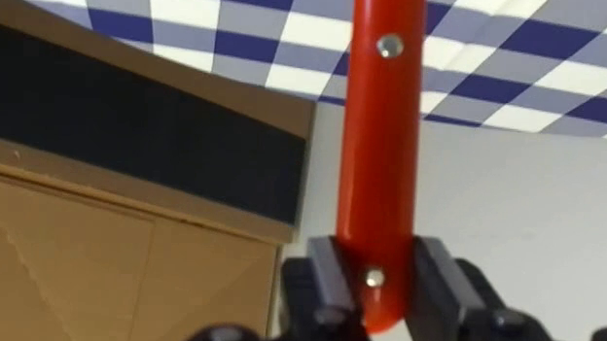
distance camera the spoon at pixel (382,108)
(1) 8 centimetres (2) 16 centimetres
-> (2)
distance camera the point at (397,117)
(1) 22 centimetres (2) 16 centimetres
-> (2)
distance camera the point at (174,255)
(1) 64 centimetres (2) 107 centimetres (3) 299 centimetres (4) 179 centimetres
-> (2)
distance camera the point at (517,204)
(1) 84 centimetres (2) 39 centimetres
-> (1)
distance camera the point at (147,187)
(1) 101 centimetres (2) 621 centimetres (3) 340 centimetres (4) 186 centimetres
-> (1)
